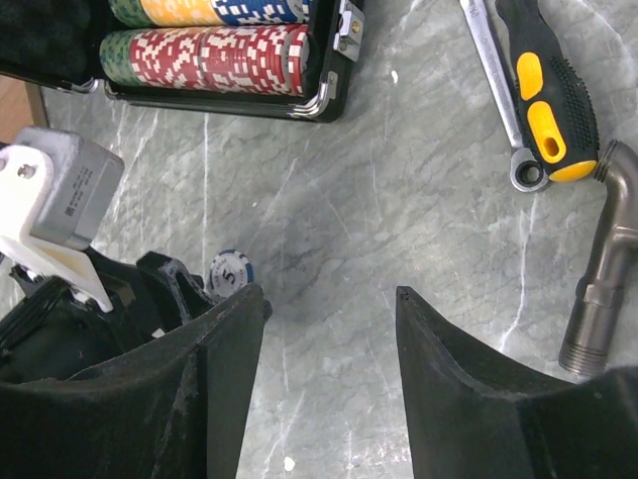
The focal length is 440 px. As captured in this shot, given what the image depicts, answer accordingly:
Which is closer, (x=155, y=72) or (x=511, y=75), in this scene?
(x=511, y=75)

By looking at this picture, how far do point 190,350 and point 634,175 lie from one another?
193mm

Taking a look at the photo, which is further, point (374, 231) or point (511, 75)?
point (374, 231)

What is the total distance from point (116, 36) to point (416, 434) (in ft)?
1.113

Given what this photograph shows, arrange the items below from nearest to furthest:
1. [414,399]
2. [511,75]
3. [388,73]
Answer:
[414,399]
[511,75]
[388,73]

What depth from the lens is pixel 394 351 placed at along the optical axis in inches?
10.31

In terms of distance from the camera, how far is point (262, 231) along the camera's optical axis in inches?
12.33

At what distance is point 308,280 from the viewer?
0.293 meters

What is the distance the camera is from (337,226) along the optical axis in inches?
11.07

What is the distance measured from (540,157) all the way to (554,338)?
9.2cm

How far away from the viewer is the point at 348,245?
0.277 m

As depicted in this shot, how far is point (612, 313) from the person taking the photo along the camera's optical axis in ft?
0.617

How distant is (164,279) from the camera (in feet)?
0.654

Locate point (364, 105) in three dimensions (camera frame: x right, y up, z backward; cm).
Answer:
(2.9, 8.3, -26.9)

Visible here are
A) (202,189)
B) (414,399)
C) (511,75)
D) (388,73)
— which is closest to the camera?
(414,399)

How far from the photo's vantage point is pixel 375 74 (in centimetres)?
26.6

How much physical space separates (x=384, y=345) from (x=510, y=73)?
16.8cm

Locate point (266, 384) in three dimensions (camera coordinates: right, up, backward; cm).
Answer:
(-3.7, -10.3, -31.4)

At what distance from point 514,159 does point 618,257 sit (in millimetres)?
67

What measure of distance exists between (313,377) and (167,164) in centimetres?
20.8

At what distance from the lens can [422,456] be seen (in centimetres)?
9.2

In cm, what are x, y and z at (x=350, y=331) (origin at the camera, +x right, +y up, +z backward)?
(2.0, -5.8, -27.7)

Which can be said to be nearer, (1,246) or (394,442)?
(1,246)
